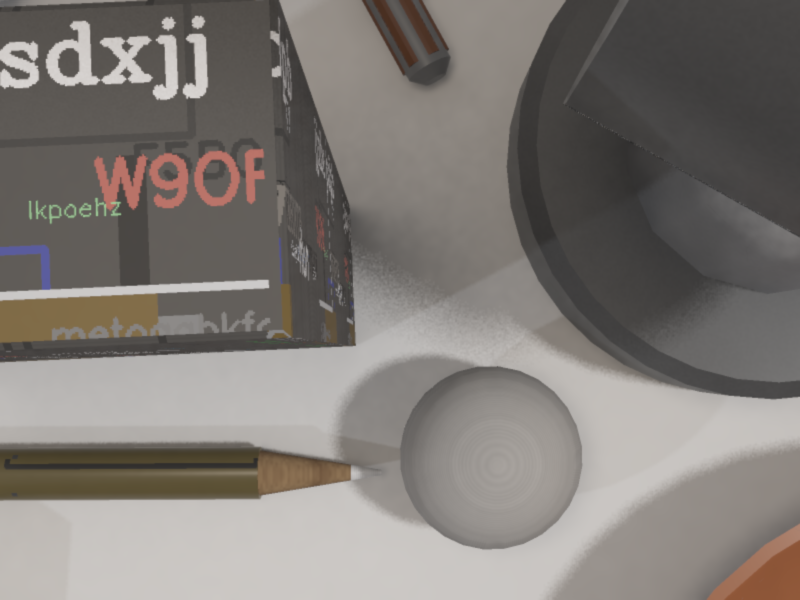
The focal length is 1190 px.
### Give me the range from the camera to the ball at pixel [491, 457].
25.8 centimetres

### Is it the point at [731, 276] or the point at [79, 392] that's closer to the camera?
the point at [731, 276]

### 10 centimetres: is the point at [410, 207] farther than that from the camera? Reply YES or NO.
YES

